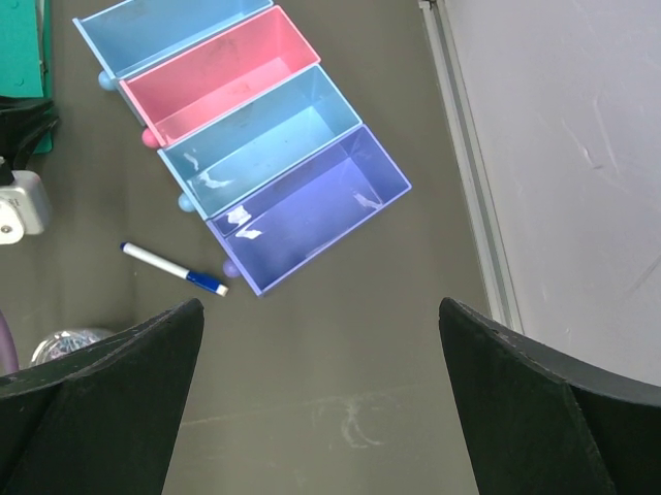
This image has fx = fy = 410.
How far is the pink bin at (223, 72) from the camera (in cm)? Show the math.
Actual size ~ 17.4 cm
Opposite edges: (142, 115), (297, 29)
Size in the image = sqrt((297 - 142)**2 + (115 - 29)**2) = 177 px
Depth = focal length * actual size / size in the image = 410 * 17.4 / 177 = 40.3 cm
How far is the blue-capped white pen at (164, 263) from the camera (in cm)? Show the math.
Actual size ~ 11.3 cm
Opposite edges: (121, 244), (226, 291)
Size in the image = sqrt((226 - 121)**2 + (291 - 244)**2) = 115 px
Depth = focal length * actual size / size in the image = 410 * 11.3 / 115 = 40.3 cm
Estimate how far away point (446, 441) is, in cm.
39.2
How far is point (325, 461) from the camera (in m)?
0.38
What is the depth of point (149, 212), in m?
0.40
